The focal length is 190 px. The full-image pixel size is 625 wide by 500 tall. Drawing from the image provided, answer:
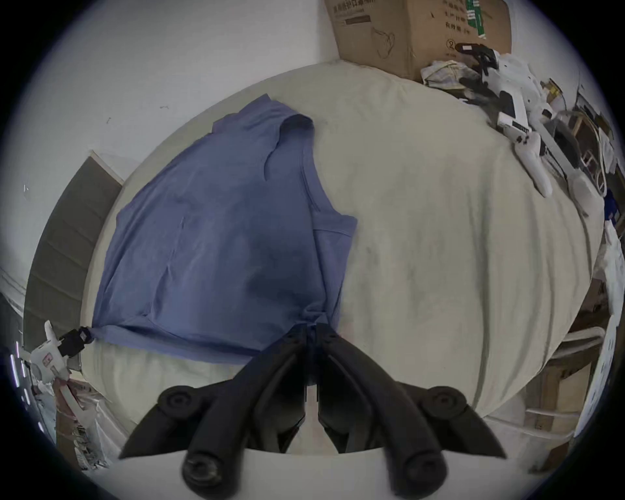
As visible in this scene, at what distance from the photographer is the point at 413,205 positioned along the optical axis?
0.489 feet

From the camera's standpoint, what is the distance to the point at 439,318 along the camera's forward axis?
10.5cm

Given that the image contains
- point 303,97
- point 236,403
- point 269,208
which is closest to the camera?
point 236,403

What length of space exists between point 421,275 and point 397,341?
0.167ft

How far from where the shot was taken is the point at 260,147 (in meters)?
0.252

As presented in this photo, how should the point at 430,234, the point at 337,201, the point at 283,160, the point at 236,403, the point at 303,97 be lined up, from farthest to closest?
the point at 303,97 > the point at 283,160 > the point at 337,201 > the point at 430,234 > the point at 236,403

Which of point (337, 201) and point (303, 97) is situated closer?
point (337, 201)

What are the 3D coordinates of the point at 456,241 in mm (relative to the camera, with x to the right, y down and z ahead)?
(121, -8, 124)

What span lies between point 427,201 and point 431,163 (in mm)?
62

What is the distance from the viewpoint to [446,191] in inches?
5.77

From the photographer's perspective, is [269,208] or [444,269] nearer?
[444,269]

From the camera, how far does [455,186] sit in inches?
5.75

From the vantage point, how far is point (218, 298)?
0.541ft

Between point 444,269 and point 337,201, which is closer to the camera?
point 444,269

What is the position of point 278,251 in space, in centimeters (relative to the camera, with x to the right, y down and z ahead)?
(-3.1, 0.1, 16.5)

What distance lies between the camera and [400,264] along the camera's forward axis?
0.130m

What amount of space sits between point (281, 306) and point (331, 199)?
10.9 cm

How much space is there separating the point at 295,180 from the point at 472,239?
19.0 centimetres

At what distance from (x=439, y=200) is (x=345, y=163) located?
4.26 inches

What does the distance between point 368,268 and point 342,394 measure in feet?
0.302

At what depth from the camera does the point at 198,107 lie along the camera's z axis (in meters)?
0.638

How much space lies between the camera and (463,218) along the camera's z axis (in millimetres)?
131

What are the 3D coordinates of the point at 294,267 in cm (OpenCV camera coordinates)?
(-1.5, 1.4, 15.3)
